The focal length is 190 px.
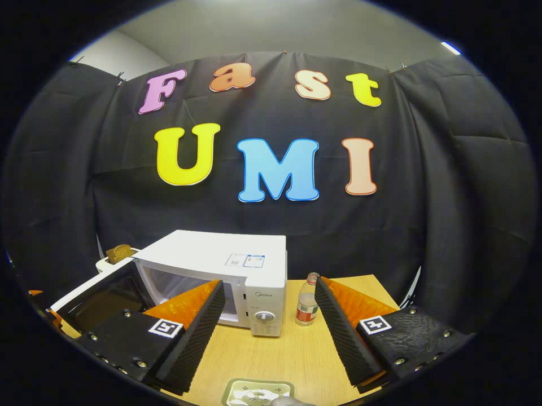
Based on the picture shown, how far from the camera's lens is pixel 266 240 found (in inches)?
21.65

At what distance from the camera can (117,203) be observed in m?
0.690

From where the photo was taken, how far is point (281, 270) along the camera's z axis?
37.0 centimetres

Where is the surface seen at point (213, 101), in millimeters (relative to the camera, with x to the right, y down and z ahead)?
(-269, -551, 709)

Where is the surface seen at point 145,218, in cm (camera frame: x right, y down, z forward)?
(-61.6, 8.2, 73.3)

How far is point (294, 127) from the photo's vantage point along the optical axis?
29.17 inches

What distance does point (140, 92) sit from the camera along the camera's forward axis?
2.136ft

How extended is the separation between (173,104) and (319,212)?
3.102 feet

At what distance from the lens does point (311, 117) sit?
28.88 inches

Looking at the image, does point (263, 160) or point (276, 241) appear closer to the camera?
point (276, 241)

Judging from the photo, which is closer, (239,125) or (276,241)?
(276,241)

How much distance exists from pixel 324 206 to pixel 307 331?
0.568 m

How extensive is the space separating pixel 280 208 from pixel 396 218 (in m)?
0.594

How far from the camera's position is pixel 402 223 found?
2.461 feet

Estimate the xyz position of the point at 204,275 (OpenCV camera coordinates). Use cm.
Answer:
(-14.5, 18.0, 35.0)

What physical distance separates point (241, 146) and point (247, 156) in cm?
5.6

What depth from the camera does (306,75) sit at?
712 mm

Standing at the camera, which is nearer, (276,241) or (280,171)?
(276,241)

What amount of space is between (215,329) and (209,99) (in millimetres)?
1042

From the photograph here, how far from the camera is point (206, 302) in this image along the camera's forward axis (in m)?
0.099

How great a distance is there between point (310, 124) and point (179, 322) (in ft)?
2.795
